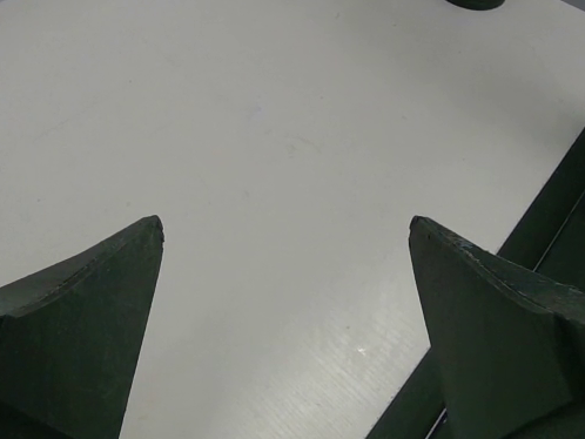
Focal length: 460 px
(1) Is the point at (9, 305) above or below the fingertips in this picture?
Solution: The point at (9, 305) appears below the fingertips in the picture.
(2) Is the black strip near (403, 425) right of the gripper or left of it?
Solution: It's right for the black strip near (403, 425).
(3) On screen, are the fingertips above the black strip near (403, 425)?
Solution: Yes.
